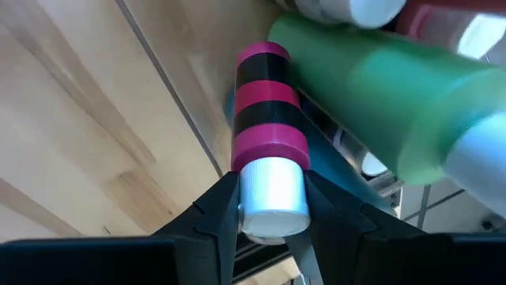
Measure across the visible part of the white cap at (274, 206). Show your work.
Actual size: about 3.1 cm
Endpoints: (271, 158), (276, 237)
Size in pixels = sqrt((276 - 271)^2 + (237 - 158)^2) = 79 px
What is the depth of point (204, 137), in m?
0.224
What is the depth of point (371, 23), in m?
0.101
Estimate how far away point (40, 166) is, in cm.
19.3
